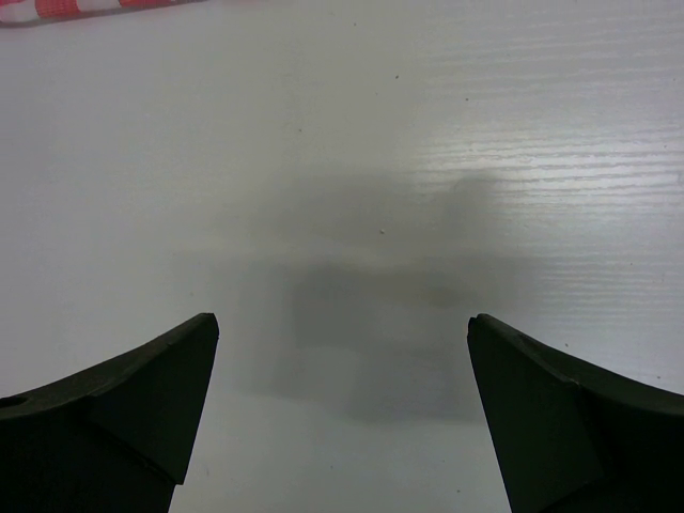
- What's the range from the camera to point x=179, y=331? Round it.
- Roughly 12 centimetres from the viewpoint.
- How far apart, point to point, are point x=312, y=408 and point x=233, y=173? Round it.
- That's roughly 14 centimetres.
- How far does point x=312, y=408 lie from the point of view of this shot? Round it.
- 24 centimetres or so.
